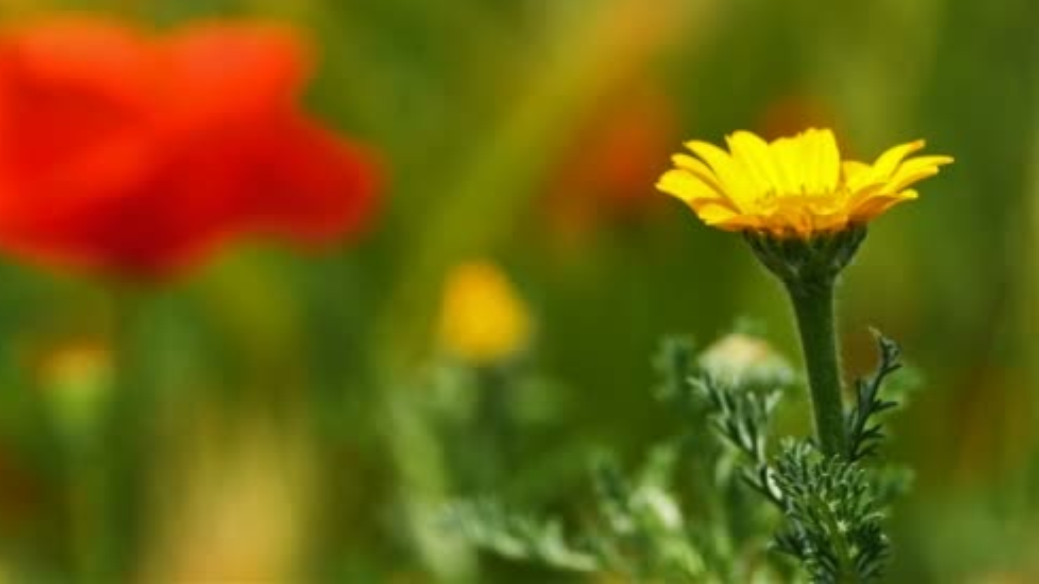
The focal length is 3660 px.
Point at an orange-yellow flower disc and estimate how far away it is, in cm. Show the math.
Location: (793, 183)
Edge pixels: (657, 185), (952, 160)
Size in pixels = √((952 − 657)² + (185 − 160)²) = 296 px
Actual size ≈ 3.1 cm
Distance = focal length × actual size ÷ size in pixels = 3660 × 3.1 ÷ 296 = 38.3 cm
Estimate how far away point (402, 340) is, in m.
0.734
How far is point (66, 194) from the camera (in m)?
0.638
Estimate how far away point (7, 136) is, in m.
0.654
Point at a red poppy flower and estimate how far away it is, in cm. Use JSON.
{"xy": [128, 143], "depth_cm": 63.7}
